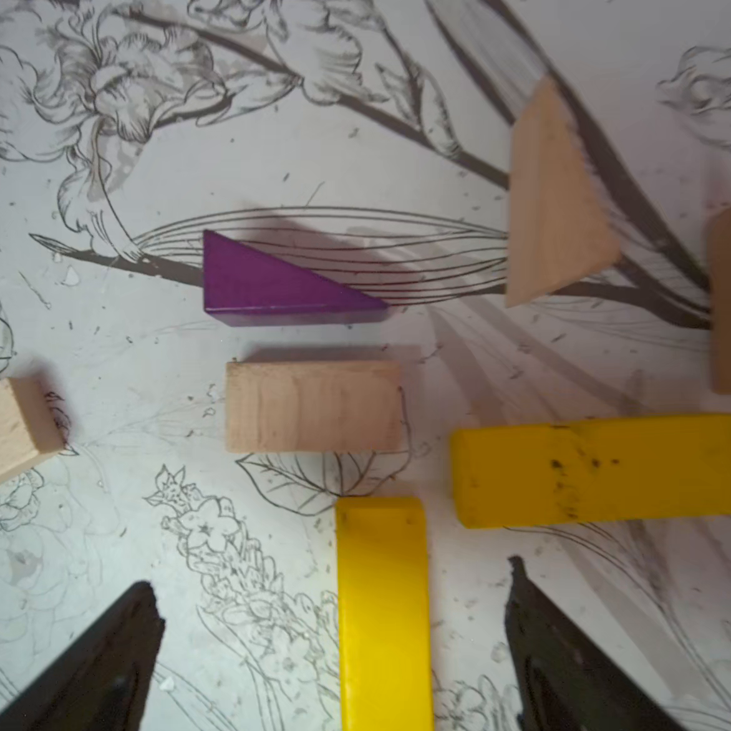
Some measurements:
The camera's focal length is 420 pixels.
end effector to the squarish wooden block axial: 6.1 cm
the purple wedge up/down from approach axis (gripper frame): up 5.0 cm
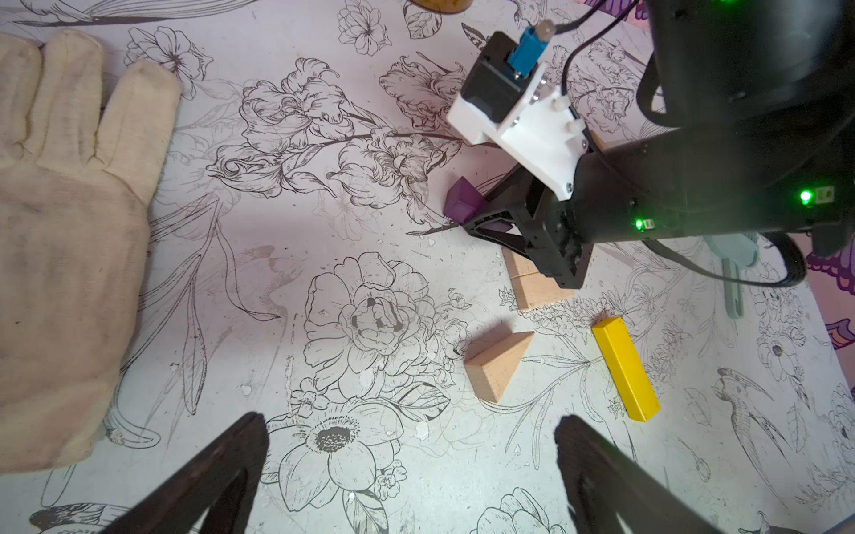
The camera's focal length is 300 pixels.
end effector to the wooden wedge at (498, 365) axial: 11.0 cm
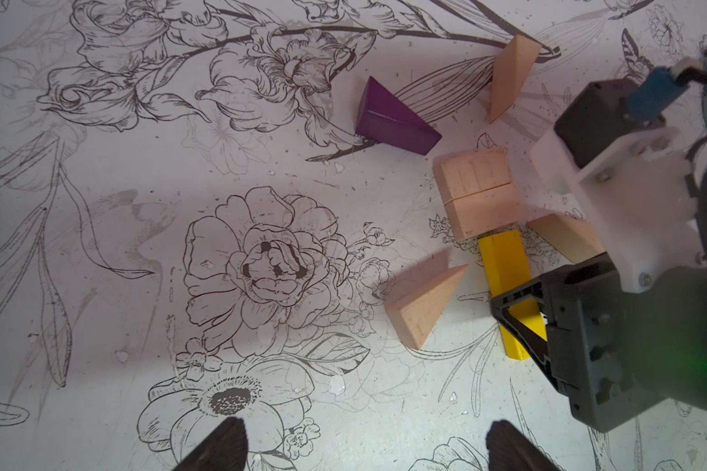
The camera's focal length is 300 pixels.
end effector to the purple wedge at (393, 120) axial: 16.5 cm
